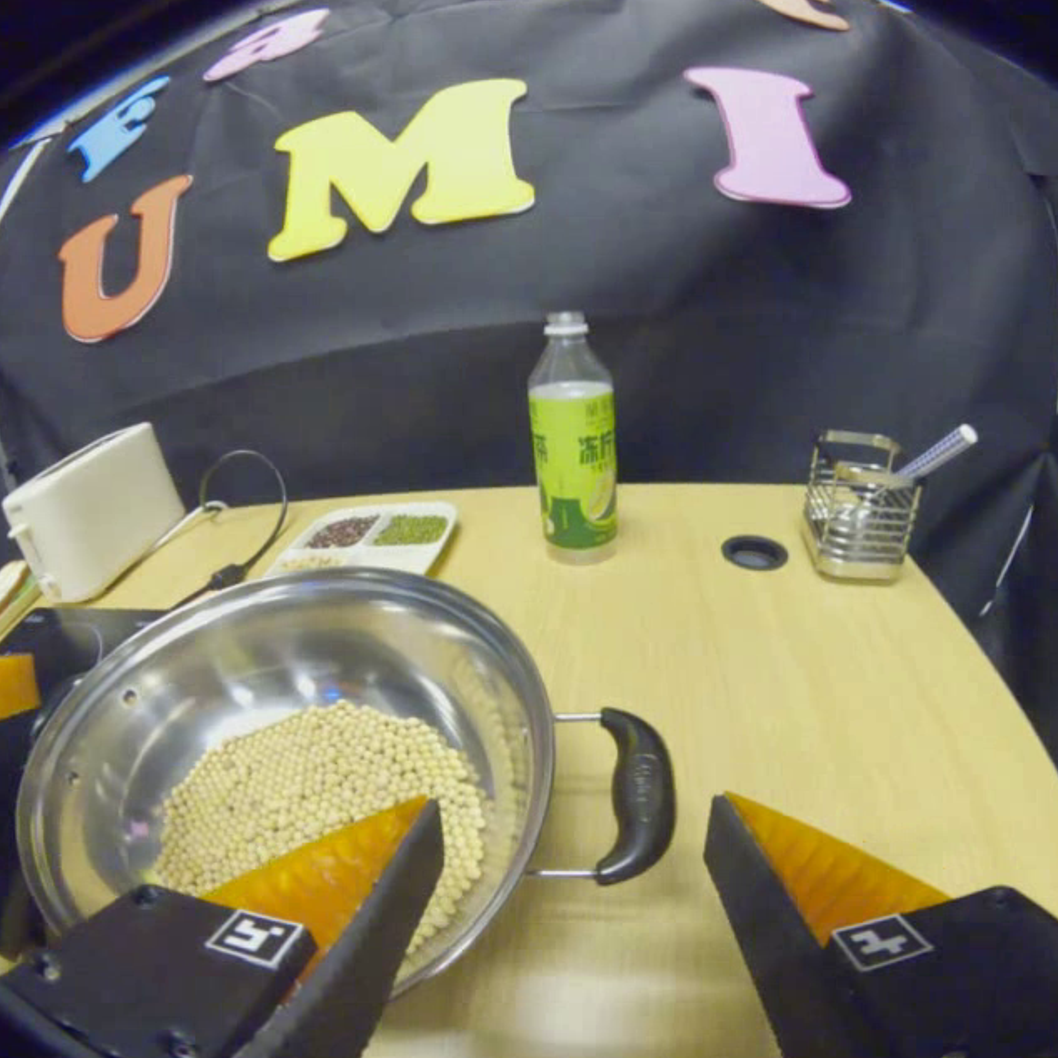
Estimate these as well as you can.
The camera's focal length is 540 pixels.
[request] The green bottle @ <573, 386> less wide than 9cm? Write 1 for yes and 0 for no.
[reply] 1
